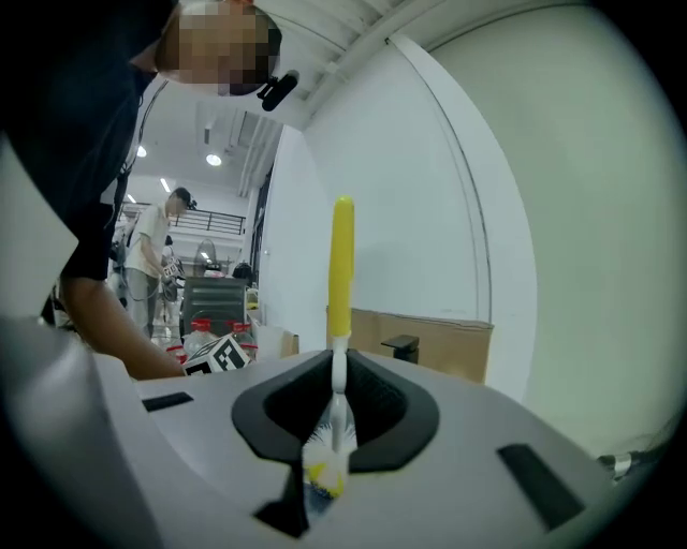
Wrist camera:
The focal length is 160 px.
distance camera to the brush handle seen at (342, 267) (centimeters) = 10
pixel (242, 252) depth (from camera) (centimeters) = 493
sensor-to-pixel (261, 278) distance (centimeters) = 199
